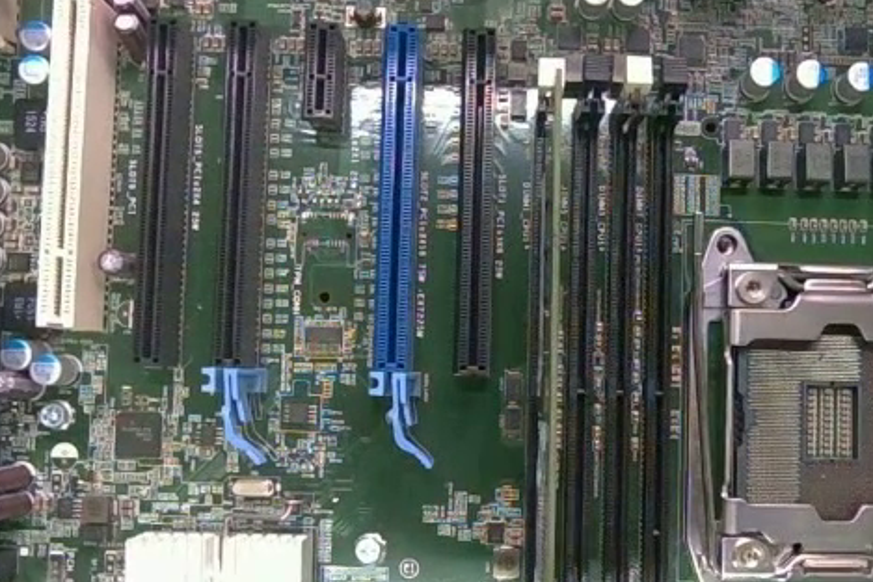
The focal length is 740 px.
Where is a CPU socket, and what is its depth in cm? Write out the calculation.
Pixel: (827, 370)
Opposite edges: (830, 580), (833, 265)
Span in the image = √((833 − 830)² + (580 − 265)²) = 315 px
Actual span ≈ 8.3 cm
Distance = focal length × actual span ÷ span in the image = 740 × 8.3 ÷ 315 = 19.5 cm
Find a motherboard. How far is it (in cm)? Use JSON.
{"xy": [458, 266], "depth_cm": 19.5}
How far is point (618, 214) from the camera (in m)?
0.196
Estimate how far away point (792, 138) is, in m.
0.200
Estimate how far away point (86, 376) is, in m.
0.192
